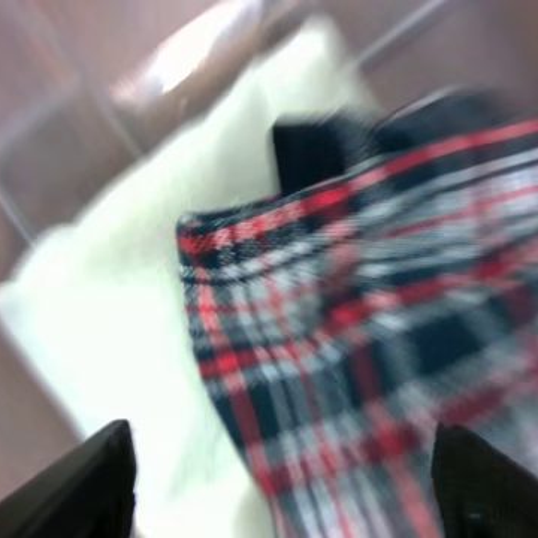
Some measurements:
* **forward distance from the jaw tips along the gripper's axis to the cloth at (x=88, y=301):** 2.4 inches
* **lateral correction for the cloth at (x=88, y=301):** left
